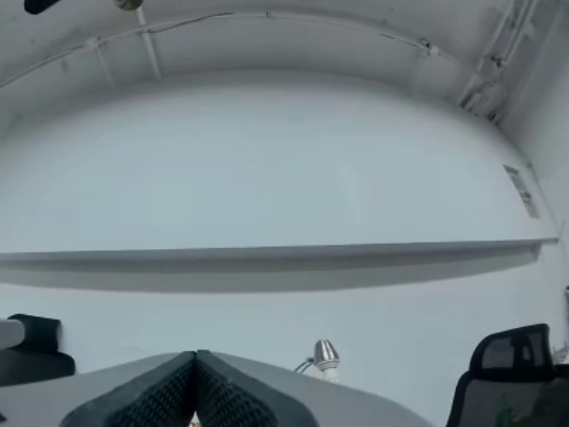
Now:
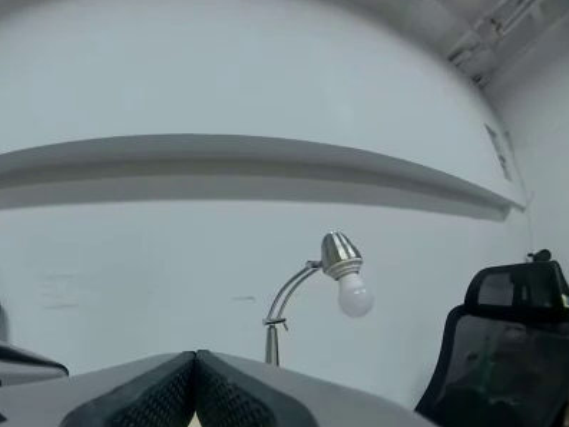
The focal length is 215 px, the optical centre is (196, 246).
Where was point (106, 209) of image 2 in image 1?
[166, 298]
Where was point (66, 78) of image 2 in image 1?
[134, 191]
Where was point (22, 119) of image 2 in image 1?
[101, 223]
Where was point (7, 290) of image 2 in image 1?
[81, 353]
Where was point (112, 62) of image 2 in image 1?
[169, 180]
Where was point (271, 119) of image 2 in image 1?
[294, 229]
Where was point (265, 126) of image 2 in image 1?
[289, 236]
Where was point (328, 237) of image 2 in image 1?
[319, 342]
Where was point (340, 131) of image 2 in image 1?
[352, 229]
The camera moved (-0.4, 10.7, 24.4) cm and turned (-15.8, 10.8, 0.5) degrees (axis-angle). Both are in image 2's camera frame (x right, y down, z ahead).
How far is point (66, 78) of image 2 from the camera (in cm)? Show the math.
In image 1: (134, 191)
Lens distortion: too large to triangulate
Estimated depth ≈ 65.0 cm
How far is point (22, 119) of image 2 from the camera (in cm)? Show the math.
In image 1: (101, 223)
Lens distortion: too large to triangulate
Estimated depth ≈ 61.5 cm
